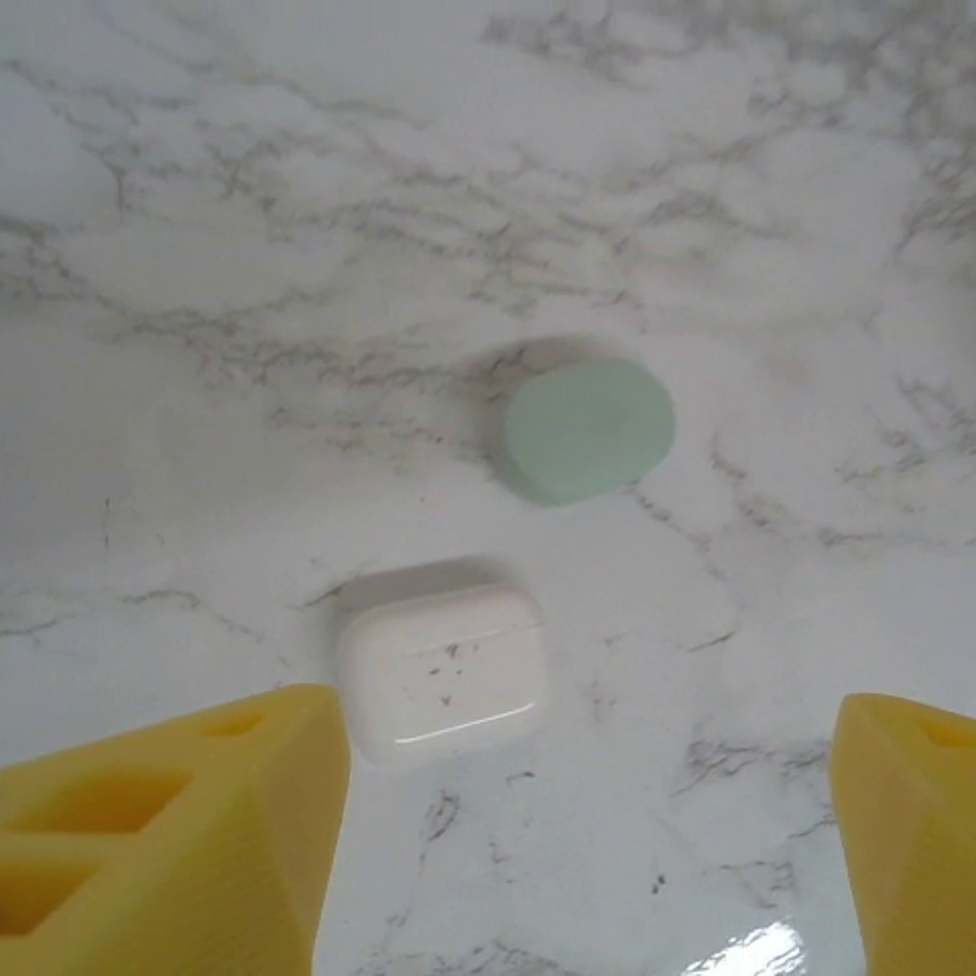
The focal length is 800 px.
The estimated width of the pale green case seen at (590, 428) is 1.6 inches.
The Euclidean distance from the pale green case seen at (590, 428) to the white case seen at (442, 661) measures 3.3 inches.
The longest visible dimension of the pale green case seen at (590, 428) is 2.4 inches.
